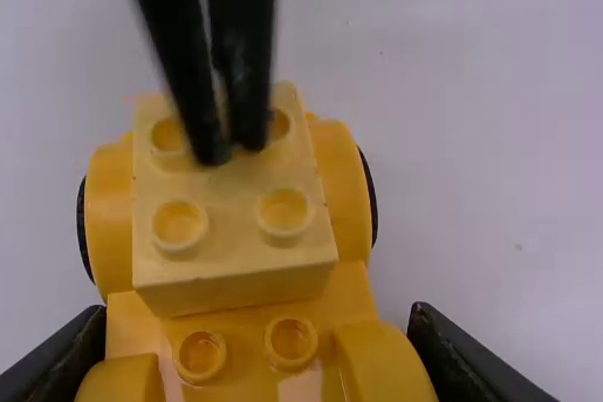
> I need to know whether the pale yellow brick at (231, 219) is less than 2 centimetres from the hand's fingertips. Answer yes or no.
no
